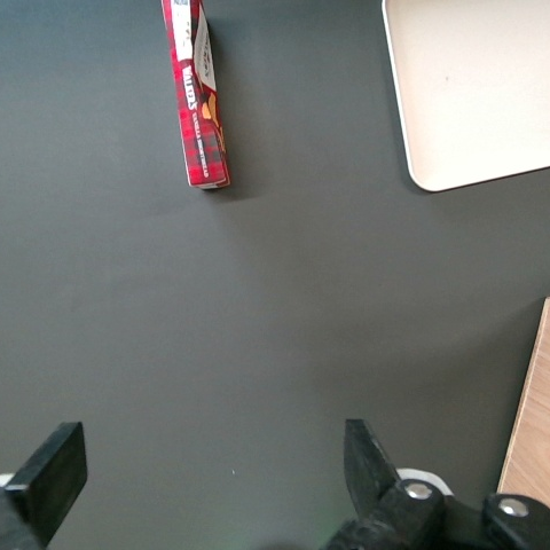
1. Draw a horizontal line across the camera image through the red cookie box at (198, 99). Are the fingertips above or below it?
In the camera image, the fingertips are below the red cookie box at (198, 99).
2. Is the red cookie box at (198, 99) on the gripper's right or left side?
I'd say left.
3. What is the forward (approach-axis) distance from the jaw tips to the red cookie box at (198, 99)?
Something like 34.3 cm.
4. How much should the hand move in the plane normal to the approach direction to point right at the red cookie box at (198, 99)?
Go 3.4 cm to the left and 19.1 cm up.
